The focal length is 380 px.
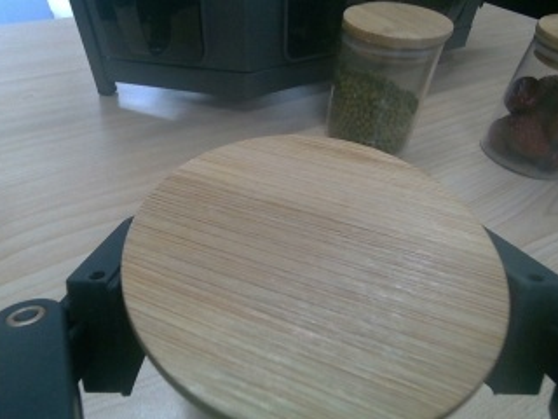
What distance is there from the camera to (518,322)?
74mm

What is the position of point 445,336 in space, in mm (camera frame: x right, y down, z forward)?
(25, 19, 59)

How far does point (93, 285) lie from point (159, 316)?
0.021 m

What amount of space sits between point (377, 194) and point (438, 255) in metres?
0.016

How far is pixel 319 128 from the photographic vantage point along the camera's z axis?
30.2 centimetres

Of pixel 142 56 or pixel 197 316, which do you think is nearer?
pixel 197 316

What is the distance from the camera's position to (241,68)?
10.89 inches

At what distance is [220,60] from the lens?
0.276 m

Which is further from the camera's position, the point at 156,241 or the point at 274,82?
the point at 274,82

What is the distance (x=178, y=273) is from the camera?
0.062 meters

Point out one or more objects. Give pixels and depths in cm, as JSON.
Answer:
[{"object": "round bamboo lid", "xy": [313, 269], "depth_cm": 6.4}, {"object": "dark angular rack", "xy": [217, 48], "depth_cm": 26.9}]

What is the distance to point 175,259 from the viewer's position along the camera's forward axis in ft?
0.210

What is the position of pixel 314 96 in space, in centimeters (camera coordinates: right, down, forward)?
(3.1, -10.0, 33.7)

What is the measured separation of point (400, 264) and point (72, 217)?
0.209m

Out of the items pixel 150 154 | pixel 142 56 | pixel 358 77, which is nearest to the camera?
pixel 358 77

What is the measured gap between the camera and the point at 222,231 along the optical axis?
2.67 inches

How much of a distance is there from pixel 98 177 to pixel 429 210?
0.743 feet

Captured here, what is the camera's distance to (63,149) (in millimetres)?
264
